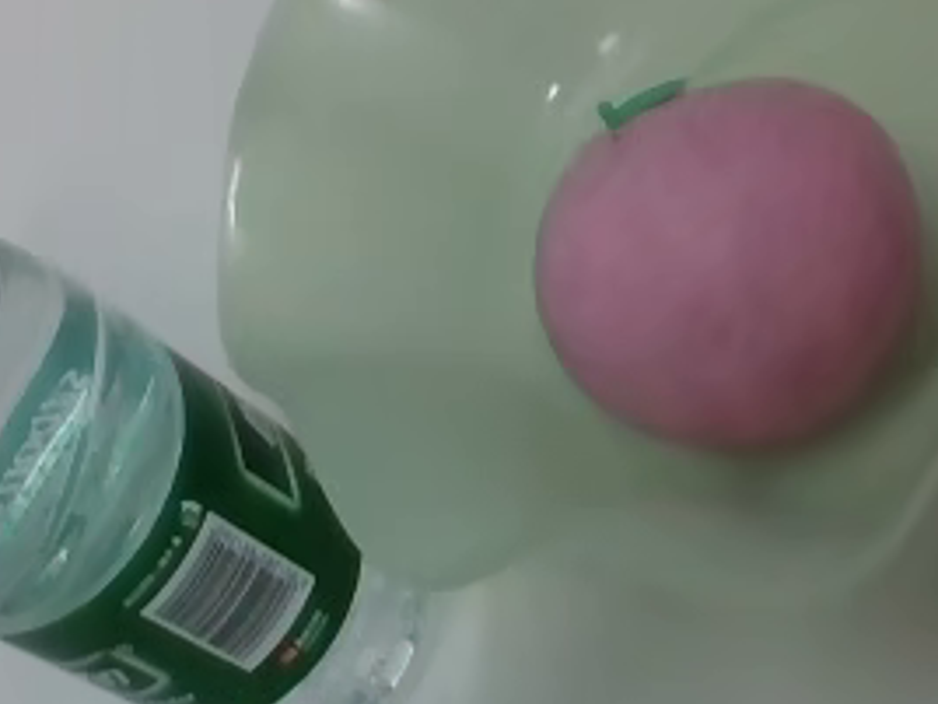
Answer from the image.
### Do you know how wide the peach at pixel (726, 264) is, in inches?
2.5 inches.

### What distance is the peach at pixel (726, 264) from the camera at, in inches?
13.4 inches.

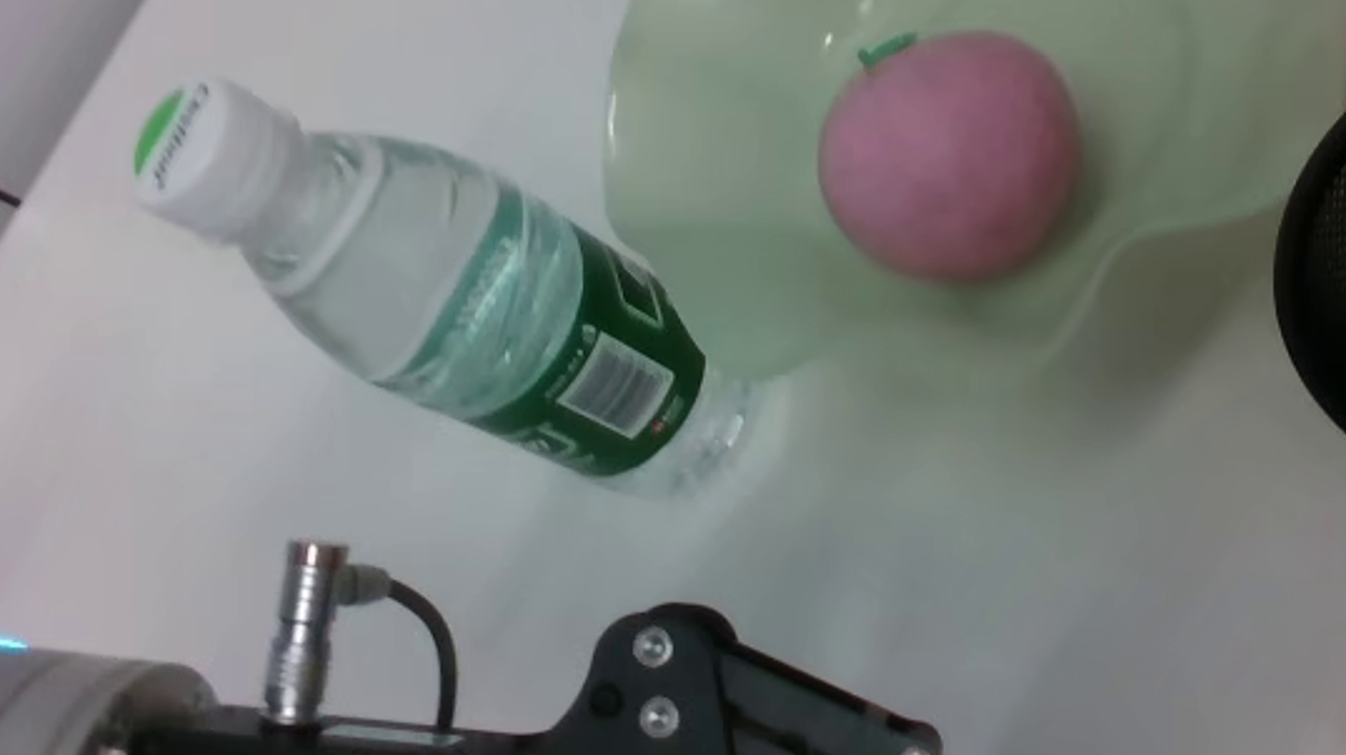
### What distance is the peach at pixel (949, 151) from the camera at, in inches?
14.2 inches.

